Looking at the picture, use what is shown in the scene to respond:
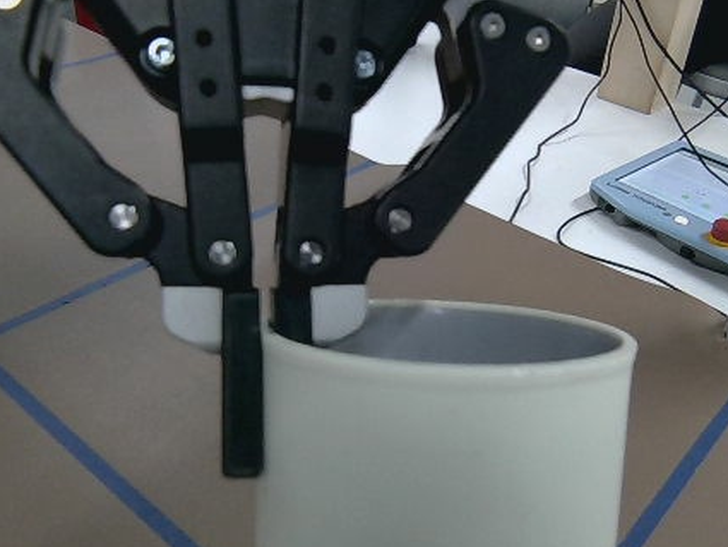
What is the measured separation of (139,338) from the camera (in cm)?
54.2

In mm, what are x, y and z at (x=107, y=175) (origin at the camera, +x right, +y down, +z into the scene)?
(-50, -19, 157)

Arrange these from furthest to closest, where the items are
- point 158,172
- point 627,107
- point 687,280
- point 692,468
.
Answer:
point 627,107, point 687,280, point 158,172, point 692,468

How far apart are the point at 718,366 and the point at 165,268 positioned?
0.478m

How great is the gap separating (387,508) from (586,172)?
93.1cm

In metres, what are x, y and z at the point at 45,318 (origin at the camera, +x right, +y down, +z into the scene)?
(-0.217, 0.031, 0.555)

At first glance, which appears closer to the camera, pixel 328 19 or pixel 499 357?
pixel 328 19

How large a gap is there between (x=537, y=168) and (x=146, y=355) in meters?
0.638

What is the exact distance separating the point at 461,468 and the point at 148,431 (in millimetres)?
367

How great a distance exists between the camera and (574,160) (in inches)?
40.93

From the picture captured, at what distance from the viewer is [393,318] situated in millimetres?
187

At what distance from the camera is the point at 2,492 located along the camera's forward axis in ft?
1.409

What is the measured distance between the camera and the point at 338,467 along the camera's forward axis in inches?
5.72

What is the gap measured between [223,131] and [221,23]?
0.067 feet

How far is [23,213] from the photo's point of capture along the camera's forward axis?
66.7 cm

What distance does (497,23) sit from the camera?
16.6 cm

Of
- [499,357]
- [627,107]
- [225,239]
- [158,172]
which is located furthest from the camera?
[627,107]

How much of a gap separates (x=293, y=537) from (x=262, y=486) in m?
0.014

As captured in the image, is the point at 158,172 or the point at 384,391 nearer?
the point at 384,391

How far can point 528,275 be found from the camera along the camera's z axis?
0.625m

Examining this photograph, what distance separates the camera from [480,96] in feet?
0.547

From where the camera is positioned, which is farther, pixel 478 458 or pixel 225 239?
pixel 225 239

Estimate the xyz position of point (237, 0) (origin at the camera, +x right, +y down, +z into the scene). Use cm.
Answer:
(-2.4, -5.3, 15.7)
